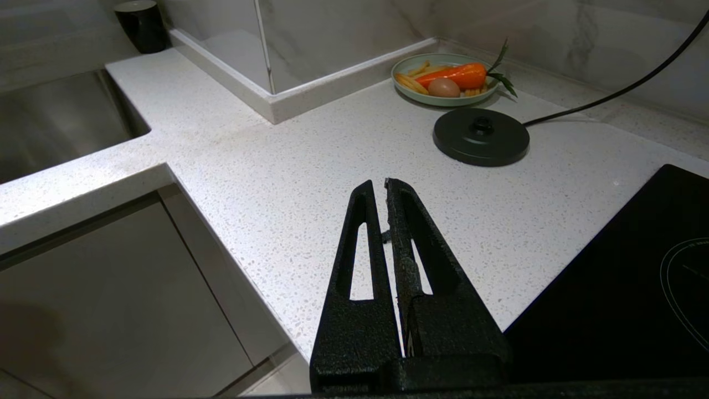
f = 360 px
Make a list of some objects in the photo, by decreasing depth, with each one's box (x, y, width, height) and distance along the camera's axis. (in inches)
1. stainless steel sink: [0, 70, 150, 113], 32.1 in
2. black cup: [114, 0, 54, 54], 31.6 in
3. green plate: [391, 53, 108, 54], 28.2 in
4. orange carrot: [415, 62, 72, 28], 24.8 in
5. brown egg: [428, 78, 33, 20], 24.4 in
6. black induction cooktop: [505, 165, 204, 218], 13.4 in

